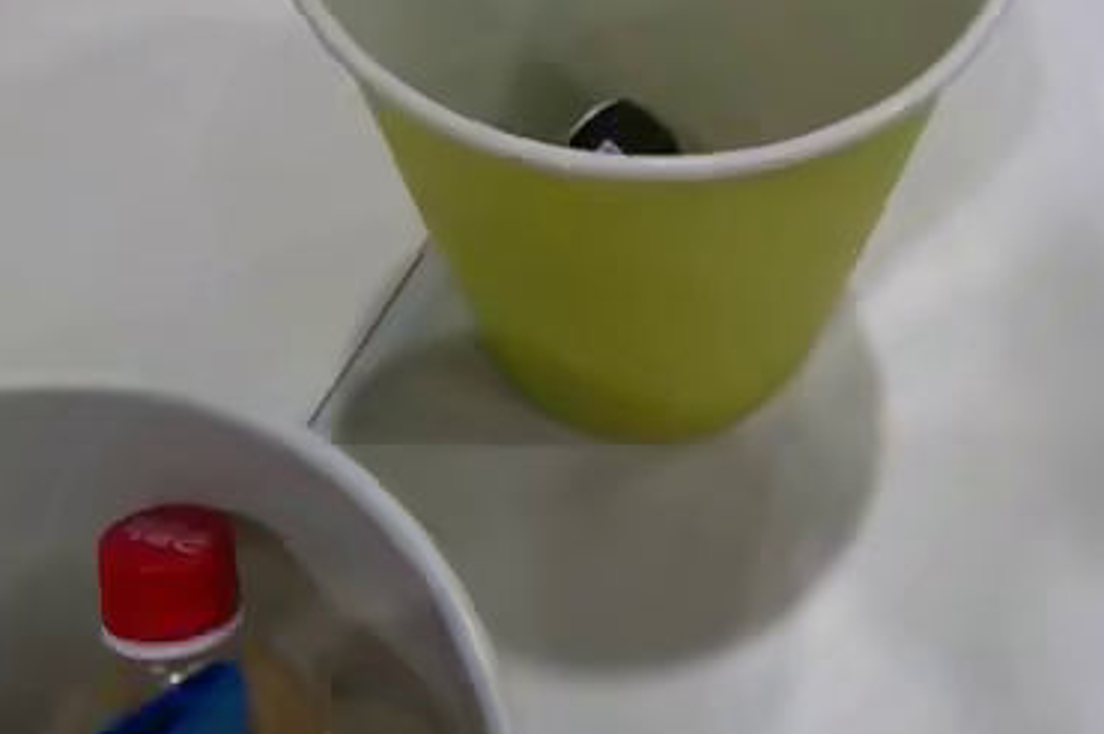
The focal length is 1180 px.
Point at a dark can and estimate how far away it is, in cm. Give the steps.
Pixel: (619, 123)
Endpoints: (576, 122), (674, 131)
Size in pixels = √((674 − 576)² + (131 − 122)²) = 98 px
Actual size ≈ 4.4 cm
Distance = focal length × actual size / size in pixels = 1180 × 4.4 / 98 = 53.0 cm
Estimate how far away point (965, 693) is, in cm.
45.0
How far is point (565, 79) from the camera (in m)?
0.505
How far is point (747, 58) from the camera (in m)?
0.495
